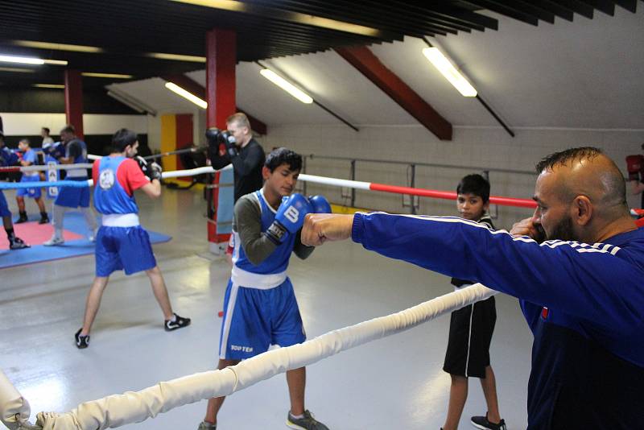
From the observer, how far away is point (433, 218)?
102cm

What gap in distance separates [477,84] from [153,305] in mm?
5158

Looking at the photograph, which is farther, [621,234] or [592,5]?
[592,5]

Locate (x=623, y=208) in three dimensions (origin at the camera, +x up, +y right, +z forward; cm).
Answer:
(1, 61, 109)

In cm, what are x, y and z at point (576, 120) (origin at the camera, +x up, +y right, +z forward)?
(128, 344, 734)

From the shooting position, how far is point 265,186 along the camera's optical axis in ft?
8.87

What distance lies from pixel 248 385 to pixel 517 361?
2977 mm

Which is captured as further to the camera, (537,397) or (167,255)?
(167,255)

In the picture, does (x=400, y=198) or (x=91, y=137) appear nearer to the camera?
(x=400, y=198)

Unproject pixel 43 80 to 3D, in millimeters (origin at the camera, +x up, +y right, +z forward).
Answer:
(3450, -7179, 14000)

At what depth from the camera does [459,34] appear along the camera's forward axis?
6605 millimetres

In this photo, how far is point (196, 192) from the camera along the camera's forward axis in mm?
13016

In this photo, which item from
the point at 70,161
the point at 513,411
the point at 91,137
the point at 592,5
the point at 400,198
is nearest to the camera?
the point at 513,411

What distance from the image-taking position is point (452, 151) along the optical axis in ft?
29.9

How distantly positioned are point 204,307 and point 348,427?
7.46 ft

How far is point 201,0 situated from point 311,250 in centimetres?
369

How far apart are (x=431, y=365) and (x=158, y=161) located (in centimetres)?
1298

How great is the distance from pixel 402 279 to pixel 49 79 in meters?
11.7

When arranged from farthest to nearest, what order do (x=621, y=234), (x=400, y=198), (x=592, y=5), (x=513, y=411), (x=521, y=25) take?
(x=400, y=198), (x=521, y=25), (x=592, y=5), (x=513, y=411), (x=621, y=234)

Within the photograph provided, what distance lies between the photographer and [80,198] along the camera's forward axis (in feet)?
22.6

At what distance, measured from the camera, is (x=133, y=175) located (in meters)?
4.00

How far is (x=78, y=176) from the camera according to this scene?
23.5 ft

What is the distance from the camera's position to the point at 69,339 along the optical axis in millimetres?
4055
